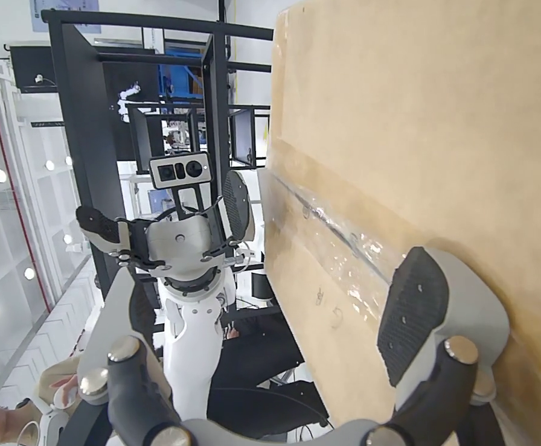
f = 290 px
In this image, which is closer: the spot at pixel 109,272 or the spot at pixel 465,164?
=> The spot at pixel 465,164.
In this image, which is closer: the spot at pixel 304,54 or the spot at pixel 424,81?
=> The spot at pixel 424,81.
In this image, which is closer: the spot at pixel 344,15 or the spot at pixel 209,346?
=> The spot at pixel 344,15.
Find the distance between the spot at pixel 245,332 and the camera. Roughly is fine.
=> Approx. 104 centimeters.
